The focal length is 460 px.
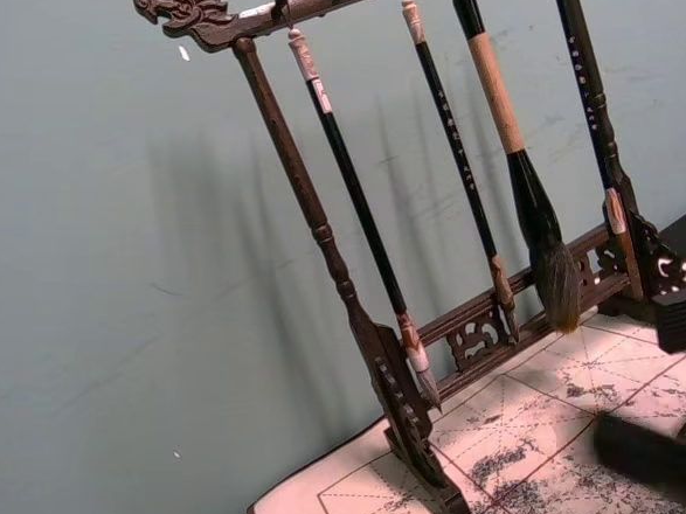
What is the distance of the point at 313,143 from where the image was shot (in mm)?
349

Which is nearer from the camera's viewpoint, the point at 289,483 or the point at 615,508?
the point at 615,508

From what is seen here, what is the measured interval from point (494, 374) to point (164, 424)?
255 mm

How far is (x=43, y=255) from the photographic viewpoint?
1.064ft

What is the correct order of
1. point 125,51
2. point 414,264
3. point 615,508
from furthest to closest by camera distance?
1. point 414,264
2. point 125,51
3. point 615,508

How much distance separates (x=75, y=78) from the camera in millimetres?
305

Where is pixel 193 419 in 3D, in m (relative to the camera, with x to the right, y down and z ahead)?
(-0.117, 0.128, 0.355)

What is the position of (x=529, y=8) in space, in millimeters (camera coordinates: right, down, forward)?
(157, -209, 390)

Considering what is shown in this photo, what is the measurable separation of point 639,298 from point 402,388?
201 mm

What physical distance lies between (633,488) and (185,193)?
0.338 m

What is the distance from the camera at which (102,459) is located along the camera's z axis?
339 mm

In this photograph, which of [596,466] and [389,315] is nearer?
[596,466]

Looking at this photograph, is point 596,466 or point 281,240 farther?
point 281,240

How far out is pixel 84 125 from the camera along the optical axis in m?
0.314

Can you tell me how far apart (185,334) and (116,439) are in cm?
9.3

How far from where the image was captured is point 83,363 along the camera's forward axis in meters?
0.335

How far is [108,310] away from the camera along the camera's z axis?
34.2 cm

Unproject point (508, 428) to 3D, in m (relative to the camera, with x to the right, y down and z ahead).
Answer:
(0.107, 0.111, 0.298)

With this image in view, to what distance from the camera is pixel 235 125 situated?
0.348m

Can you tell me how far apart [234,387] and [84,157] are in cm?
20.4

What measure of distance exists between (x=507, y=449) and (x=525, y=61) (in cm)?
31.9

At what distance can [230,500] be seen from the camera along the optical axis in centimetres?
36.7

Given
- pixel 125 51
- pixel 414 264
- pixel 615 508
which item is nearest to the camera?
pixel 615 508
